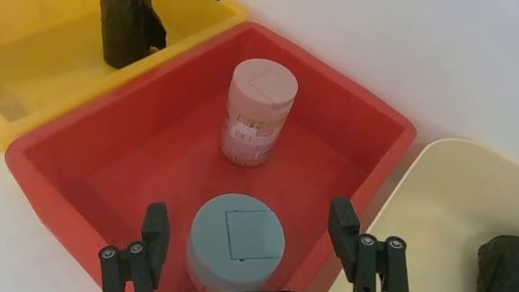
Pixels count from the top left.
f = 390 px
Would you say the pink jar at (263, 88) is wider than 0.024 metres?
yes
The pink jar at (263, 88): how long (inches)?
roughly 3.5 inches
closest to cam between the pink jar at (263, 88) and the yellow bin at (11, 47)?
the pink jar
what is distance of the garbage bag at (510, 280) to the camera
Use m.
roughly 0.267 metres
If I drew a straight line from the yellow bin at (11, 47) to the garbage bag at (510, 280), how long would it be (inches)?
roughly 18.0 inches
